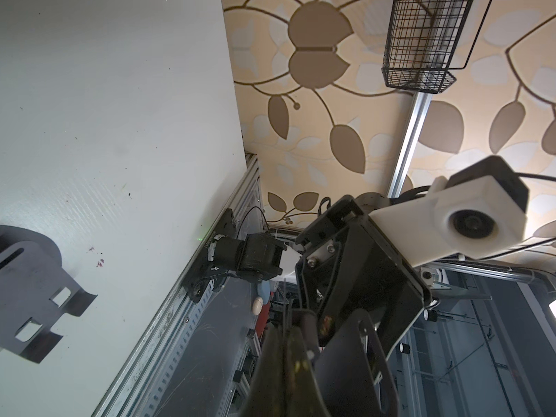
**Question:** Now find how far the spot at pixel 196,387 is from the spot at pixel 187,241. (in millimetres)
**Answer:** about 317 mm

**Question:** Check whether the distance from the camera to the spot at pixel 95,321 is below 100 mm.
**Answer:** no

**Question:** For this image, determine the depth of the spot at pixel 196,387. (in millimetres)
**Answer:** about 506 mm

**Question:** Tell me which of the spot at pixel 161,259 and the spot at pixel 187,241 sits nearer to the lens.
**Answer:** the spot at pixel 161,259

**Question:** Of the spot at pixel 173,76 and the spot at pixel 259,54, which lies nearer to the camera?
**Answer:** the spot at pixel 173,76

